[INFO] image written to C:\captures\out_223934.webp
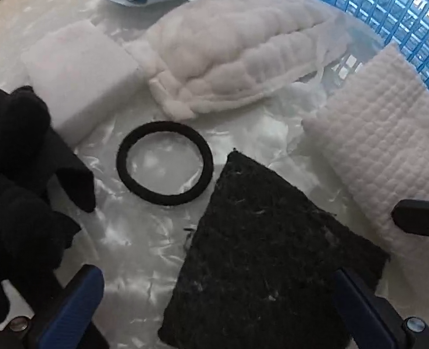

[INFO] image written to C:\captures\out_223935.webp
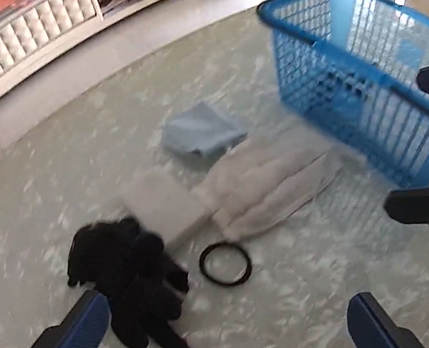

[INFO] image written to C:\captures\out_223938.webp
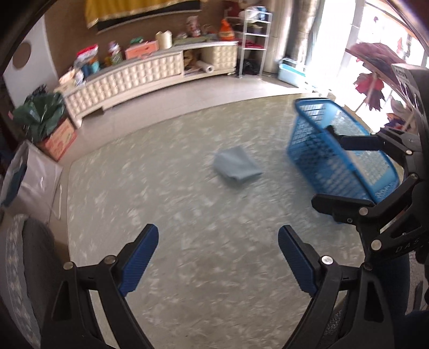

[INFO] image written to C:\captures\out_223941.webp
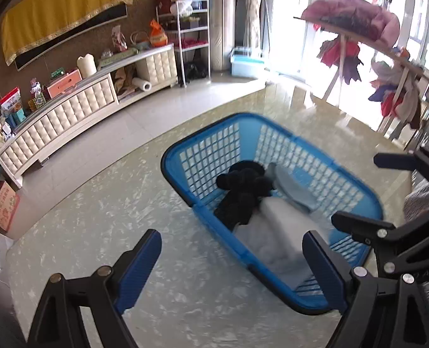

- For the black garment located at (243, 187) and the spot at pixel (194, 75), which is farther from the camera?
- The spot at pixel (194, 75) sits farther back.
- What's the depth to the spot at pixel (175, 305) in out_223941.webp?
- About 0.23 meters from the camera.
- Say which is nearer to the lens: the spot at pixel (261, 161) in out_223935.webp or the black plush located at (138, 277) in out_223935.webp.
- The black plush located at (138, 277) in out_223935.webp.
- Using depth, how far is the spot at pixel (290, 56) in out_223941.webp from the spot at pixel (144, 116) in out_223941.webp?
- The distance is about 1.50 meters.
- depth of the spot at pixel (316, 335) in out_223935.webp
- It's roughly 0.23 meters from the lens.
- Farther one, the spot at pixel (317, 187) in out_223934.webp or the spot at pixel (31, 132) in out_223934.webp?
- It's the spot at pixel (317, 187) in out_223934.webp.
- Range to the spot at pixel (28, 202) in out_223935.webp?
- Close to 0.36 meters.
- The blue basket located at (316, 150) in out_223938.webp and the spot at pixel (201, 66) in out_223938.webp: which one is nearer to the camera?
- Should be the blue basket located at (316, 150) in out_223938.webp.
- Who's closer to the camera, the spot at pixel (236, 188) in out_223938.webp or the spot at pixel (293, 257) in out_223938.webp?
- The spot at pixel (293, 257) in out_223938.webp is nearer the lens.
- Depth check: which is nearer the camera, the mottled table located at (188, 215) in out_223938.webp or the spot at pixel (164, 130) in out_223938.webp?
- That would be the mottled table located at (188, 215) in out_223938.webp.
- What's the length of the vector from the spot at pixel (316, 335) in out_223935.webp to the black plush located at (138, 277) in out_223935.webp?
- Around 0.16 meters.
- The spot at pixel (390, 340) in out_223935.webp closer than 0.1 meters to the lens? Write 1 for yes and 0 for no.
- 1
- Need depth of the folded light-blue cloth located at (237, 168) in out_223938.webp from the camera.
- I'd say 0.32 meters.
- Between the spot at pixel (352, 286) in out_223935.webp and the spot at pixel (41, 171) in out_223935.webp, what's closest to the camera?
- The spot at pixel (352, 286) in out_223935.webp, I think.
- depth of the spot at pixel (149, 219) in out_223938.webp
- Maybe 0.27 meters.
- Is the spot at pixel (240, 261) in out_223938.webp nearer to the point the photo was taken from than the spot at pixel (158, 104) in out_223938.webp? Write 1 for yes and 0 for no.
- 1
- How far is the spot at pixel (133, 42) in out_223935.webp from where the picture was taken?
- The spot at pixel (133, 42) in out_223935.webp sits about 1.37 meters away.
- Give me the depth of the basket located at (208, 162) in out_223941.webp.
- That's 0.30 meters.
